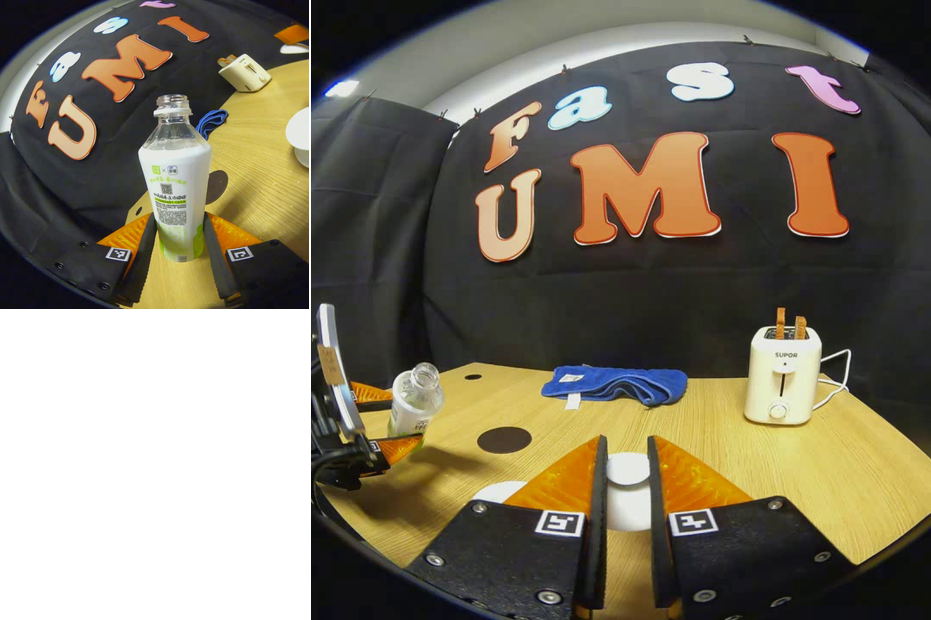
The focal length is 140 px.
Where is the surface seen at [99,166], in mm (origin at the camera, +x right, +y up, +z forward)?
(-287, -69, 662)

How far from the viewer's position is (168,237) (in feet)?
0.364

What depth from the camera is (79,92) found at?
546 millimetres

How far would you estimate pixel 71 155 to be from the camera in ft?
2.133

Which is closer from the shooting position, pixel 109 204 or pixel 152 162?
pixel 152 162

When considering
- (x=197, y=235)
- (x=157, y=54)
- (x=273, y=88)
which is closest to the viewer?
(x=197, y=235)

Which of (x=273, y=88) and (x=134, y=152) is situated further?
(x=134, y=152)

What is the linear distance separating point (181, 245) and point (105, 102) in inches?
24.90

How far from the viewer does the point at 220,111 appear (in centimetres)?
47.0

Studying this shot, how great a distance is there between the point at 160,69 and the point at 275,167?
59.6 centimetres

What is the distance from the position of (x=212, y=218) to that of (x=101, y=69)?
0.723m

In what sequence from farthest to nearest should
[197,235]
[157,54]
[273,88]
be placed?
[157,54], [273,88], [197,235]

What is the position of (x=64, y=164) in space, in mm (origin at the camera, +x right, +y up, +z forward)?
(-515, -58, 660)

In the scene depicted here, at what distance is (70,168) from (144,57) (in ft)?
2.422

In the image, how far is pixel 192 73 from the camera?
1.679 ft

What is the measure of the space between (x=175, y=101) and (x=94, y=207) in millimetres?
860

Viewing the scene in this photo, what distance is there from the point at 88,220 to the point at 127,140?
0.606 m

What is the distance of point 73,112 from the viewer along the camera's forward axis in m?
0.580

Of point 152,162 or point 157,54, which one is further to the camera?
point 157,54

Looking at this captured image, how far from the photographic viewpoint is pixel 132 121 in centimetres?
58.9

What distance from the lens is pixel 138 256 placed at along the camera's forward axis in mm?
65

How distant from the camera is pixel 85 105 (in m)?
0.565

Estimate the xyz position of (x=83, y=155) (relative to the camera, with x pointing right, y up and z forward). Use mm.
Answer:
(-373, -5, 644)
